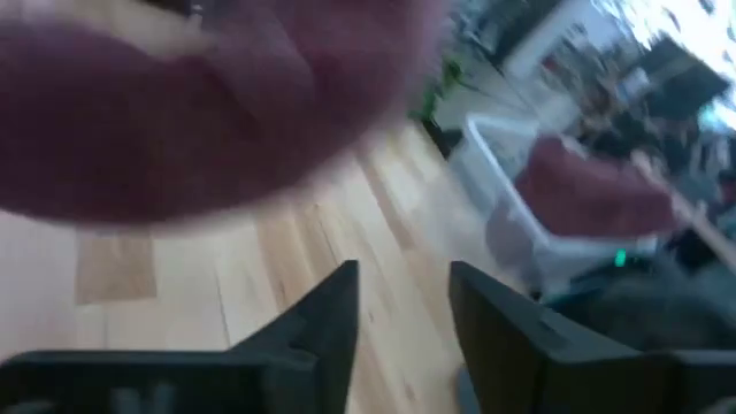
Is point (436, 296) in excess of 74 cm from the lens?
No
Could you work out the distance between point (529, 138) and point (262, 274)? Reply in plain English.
Looks like 39.1 cm.
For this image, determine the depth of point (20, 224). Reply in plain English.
It's about 24.2 cm away.
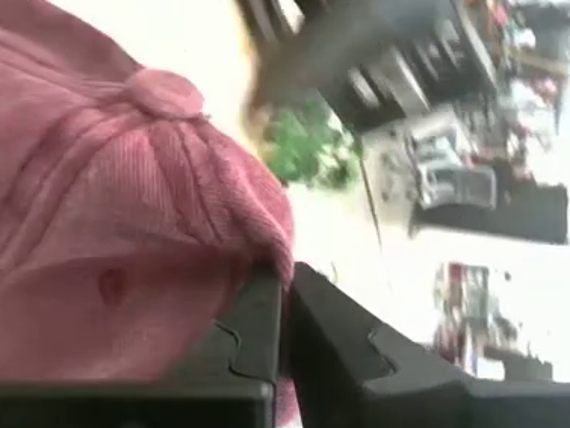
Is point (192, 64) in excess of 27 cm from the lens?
Yes
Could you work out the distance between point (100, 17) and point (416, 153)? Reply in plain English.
Looks like 482.0 cm.
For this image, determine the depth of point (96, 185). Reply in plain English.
It's about 10.5 cm away.
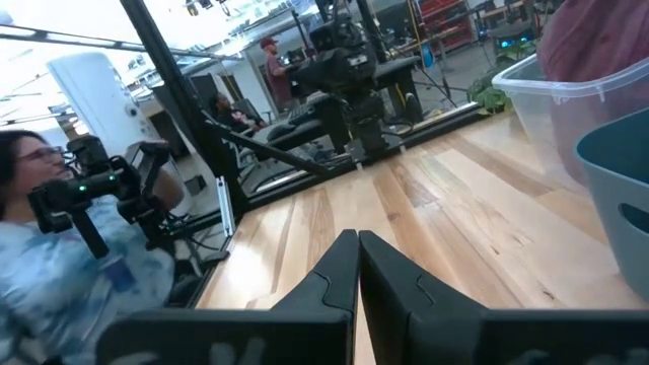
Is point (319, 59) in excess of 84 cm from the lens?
No
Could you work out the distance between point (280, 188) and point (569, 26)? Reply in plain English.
Looks like 64.0 cm.
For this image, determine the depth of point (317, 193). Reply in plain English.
It's about 74.2 cm away.
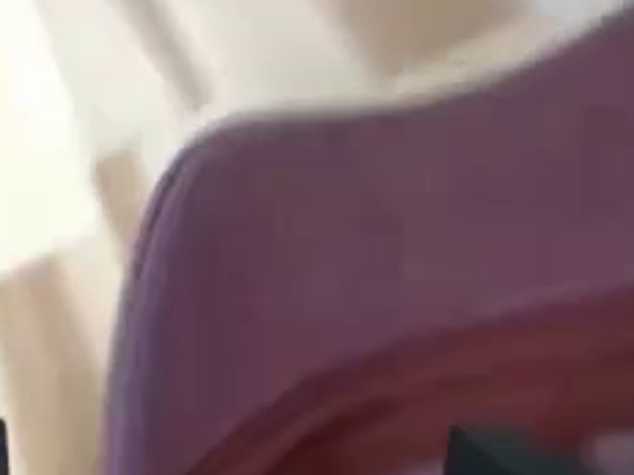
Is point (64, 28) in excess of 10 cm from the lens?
Yes
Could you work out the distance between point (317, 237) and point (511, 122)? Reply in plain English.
Looks like 5.6 cm.
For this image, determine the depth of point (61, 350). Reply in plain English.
It's about 23.8 cm away.
